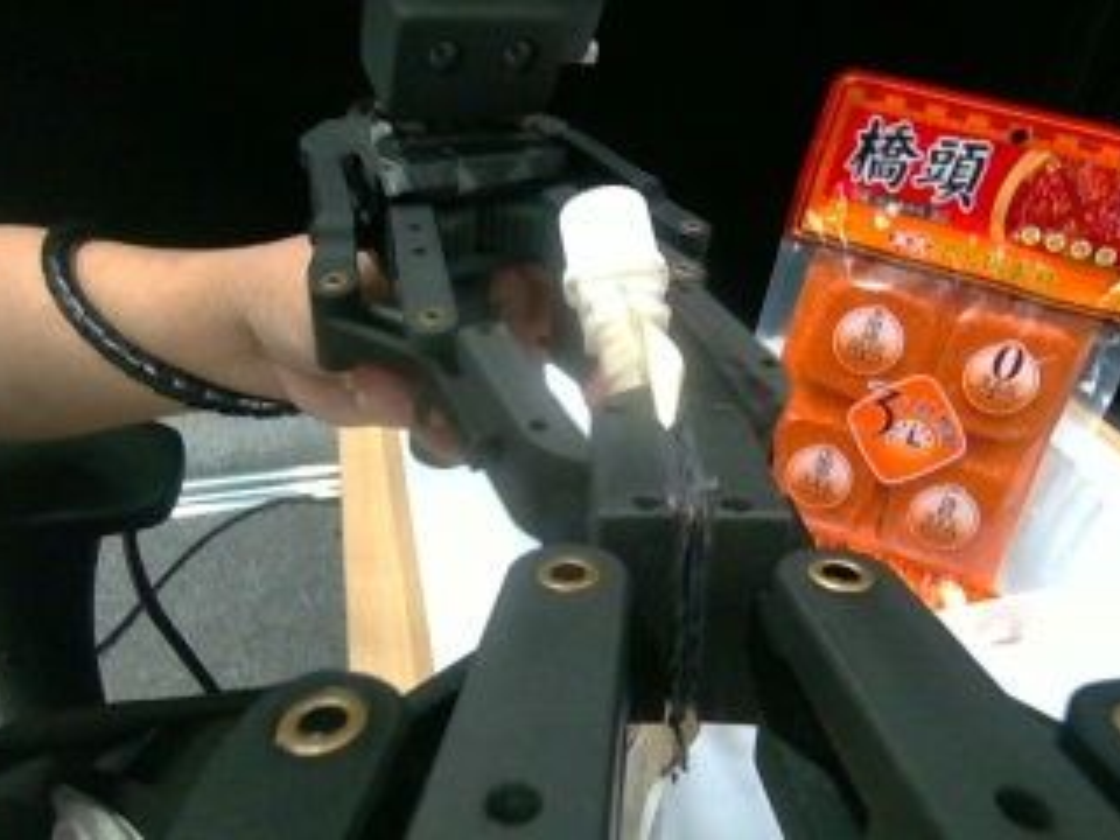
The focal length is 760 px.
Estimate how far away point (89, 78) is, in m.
0.938
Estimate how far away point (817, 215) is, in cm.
40.5
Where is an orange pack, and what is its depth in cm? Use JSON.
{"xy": [967, 285], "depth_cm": 38.7}
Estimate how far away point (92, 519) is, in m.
0.424
